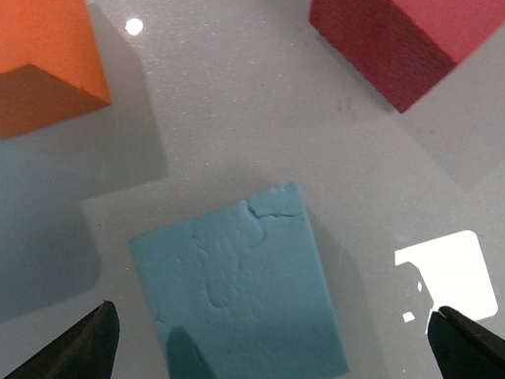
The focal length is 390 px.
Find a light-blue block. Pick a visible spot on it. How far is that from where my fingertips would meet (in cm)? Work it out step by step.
Where the fingertips would meet: at (269, 317), depth ≈ 10.2 cm
Light-blue block: at (237, 288), depth ≈ 12.3 cm
Forward = object depth − fingertip depth = 12.3 − 10.2 = 2.1 cm
Right of the fingertips ≈ -0.8 cm
Down from the fingertips ≈ -0.5 cm
Total distance = √(forward² + right² + down²) = √(2.1² + (-0.8)² + (-0.5)²) = 2.3 cm
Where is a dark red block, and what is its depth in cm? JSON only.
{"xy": [412, 33], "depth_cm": 12.0}
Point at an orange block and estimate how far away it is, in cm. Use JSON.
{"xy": [1, 44], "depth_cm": 13.1}
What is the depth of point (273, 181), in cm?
18.6
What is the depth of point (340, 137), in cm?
18.1
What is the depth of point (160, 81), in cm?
19.0
